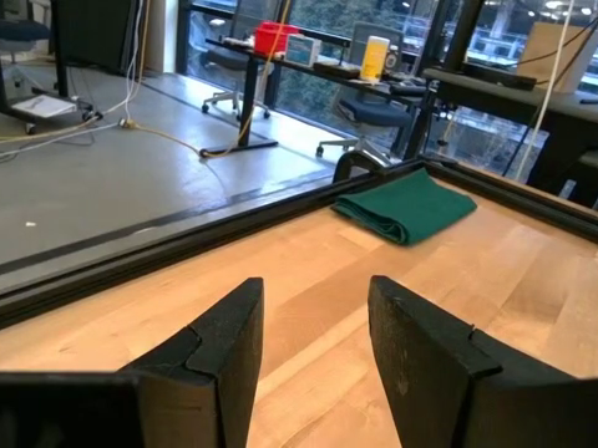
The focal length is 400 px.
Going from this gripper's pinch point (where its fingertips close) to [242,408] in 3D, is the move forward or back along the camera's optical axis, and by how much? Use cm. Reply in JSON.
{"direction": "back", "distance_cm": 3.0}

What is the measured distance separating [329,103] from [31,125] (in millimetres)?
2387

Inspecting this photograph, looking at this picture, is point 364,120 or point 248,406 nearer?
point 248,406

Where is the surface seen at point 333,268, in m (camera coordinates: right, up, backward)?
(0.035, -0.046, -0.423)

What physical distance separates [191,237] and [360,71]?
2.097m

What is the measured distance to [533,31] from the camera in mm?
1116

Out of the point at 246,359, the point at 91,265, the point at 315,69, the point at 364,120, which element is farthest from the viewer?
the point at 364,120

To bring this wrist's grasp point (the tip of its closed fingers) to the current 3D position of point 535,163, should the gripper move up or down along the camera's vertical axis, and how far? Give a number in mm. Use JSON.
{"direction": "up", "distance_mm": 165}

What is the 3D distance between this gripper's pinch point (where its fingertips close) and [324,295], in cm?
27.4

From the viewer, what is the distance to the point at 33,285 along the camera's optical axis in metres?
0.289

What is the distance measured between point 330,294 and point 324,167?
2.887 metres

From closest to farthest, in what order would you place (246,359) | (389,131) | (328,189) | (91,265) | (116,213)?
1. (246,359)
2. (91,265)
3. (328,189)
4. (116,213)
5. (389,131)

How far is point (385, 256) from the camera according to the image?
1.519 feet

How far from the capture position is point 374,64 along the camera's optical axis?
7.362 feet

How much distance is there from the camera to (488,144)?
9.271 ft

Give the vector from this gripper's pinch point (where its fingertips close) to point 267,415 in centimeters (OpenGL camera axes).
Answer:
(-2.6, -10.2, -14.6)

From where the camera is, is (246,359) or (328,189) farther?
(328,189)

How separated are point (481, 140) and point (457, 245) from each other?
8.589 feet

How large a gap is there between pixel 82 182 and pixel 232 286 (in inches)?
86.57

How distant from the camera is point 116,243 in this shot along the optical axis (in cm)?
178.9

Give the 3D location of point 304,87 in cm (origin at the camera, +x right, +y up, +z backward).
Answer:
(4.9, 128.5, -381.8)

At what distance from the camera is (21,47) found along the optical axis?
3.087m

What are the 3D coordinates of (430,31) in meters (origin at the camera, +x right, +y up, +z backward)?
(1.000, 1.469, -3.119)

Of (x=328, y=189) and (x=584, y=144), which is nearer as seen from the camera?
(x=328, y=189)

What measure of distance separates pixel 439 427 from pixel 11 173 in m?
2.623

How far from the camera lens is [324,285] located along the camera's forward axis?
39.3 cm

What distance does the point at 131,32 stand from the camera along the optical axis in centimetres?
368.6
